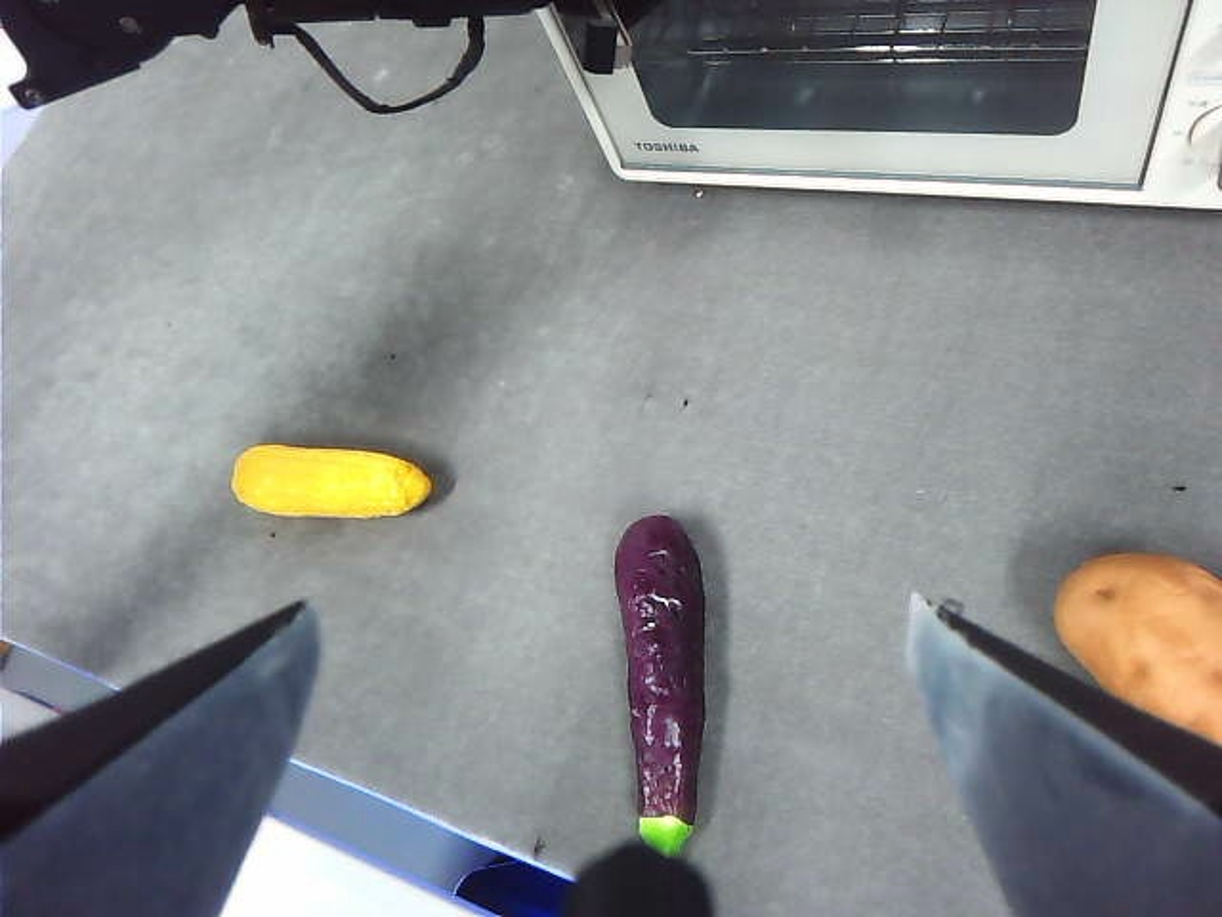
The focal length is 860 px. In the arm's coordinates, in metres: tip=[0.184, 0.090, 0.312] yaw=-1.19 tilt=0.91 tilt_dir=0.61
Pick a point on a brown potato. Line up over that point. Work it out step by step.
Brown potato: pixel (1146, 642)
Spot straight below the gripper: (802, 829)
Offset right in the picture ~ 0.142 m
Offset up in the picture ~ 0.058 m
Picture right, in the arm's axes = (cos(yaw), sin(yaw)) = (cos(-1.19), sin(-1.19)) = (0.372, -0.928)
Picture up, in the arm's axes = (-sin(yaw), cos(yaw)) = (0.928, 0.372)
Move = offset right * picture right + offset up * picture up = 0.142 * (0.372, -0.928) + 0.058 * (0.928, 0.372) = (0.107, -0.110) m
Goal = tip + move = (0.184, 0.090) + (0.107, -0.110) = (0.291, -0.020) m
Length of the move = sqrt(0.107**2 + (-0.110)**2) = 0.153 m
Lined up to begin with (within 0.02 m)? 0.153 >= 0.02, so no
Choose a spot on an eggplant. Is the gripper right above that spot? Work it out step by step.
Eggplant: pixel (663, 640)
Spot straight below the gripper: (802, 829)
Offset right in the picture ~ -0.055 m
Offset up in the picture ~ 0.080 m
Picture right, in the arm's axes = (cos(yaw), sin(yaw)) = (cos(-1.19), sin(-1.19)) = (0.372, -0.928)
Picture up, in the arm's axes = (-sin(yaw), cos(yaw)) = (0.928, 0.372)
Move = offset right * picture right + offset up * picture up = -0.055 * (0.372, -0.928) + 0.080 * (0.928, 0.372) = (0.054, 0.081) m
Goal = tip + move = (0.184, 0.090) + (0.054, 0.081) = (0.238, 0.171) m
Length of the move = sqrt(0.054**2 + 0.081**2) = 0.097 m
Lined up (within 0.02 m)? 0.097 >= 0.02, so no
